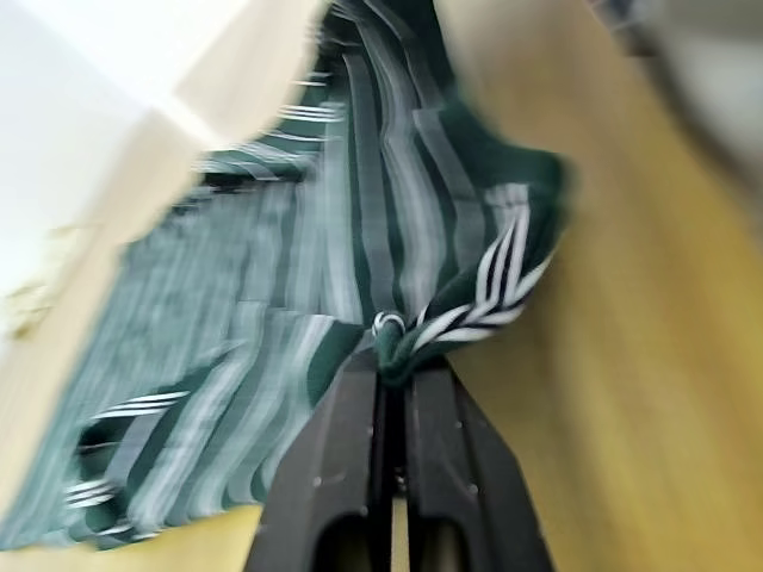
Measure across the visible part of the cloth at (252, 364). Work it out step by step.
Physical size ≈ 31.2 cm
Edges: (99, 548), (467, 108)
Size in the image = √((467 − 99)² + (548 − 108)²) = 574 px
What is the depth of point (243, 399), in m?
0.183
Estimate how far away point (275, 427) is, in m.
0.166
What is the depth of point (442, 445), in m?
0.062
